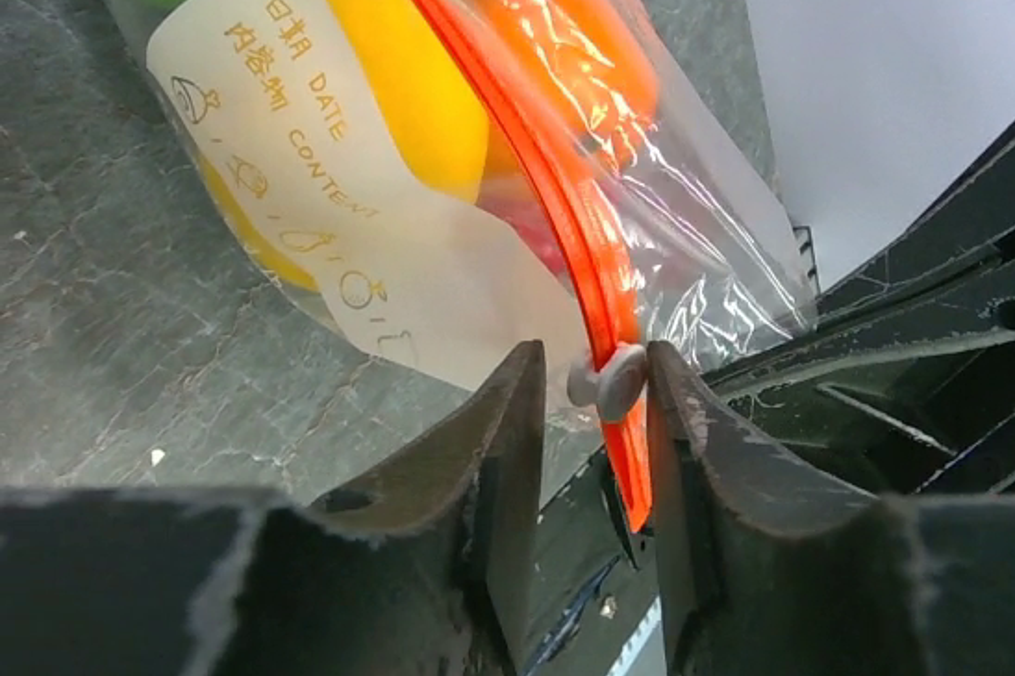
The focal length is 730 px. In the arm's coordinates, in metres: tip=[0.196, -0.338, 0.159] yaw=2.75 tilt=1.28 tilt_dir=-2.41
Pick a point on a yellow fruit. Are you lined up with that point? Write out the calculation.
Yellow fruit: at (380, 37)
Where the gripper would land if it went straight down: (592, 356)
Error right in the image ~ -0.032 m
Error up in the image ~ 0.067 m
Image right, in the arm's axes = (cos(yaw), sin(yaw)) = (cos(2.75), sin(2.75)) = (-0.924, 0.382)
Image up, in the arm's axes = (-sin(yaw), cos(yaw)) = (-0.382, -0.924)
Move = error right * image right + error up * image up = -0.032 * (-0.924, 0.382) + 0.067 * (-0.382, -0.924) = (0.004, -0.074) m
Goal = tip + move = (0.196, -0.338) + (0.004, -0.074) = (0.200, -0.412) m
Distance to move = sqrt(0.004**2 + (-0.074)**2) = 0.074 m
Lined up (within 0.02 m)? 0.074 >= 0.02, so no
